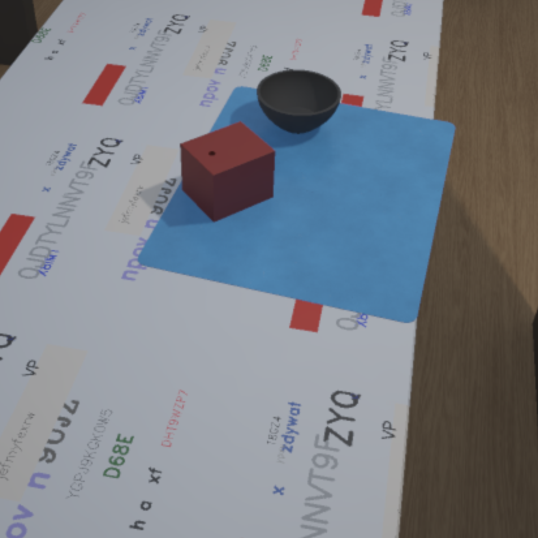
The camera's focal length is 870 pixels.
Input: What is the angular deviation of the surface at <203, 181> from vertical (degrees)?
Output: 0°
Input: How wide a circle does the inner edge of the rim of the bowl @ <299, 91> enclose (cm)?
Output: 9 cm
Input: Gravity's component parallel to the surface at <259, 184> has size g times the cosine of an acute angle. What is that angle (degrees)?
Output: 0°
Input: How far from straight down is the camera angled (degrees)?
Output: 46°
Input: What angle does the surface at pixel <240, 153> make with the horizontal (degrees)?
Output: 0°
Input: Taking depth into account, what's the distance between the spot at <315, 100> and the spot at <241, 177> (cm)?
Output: 21 cm
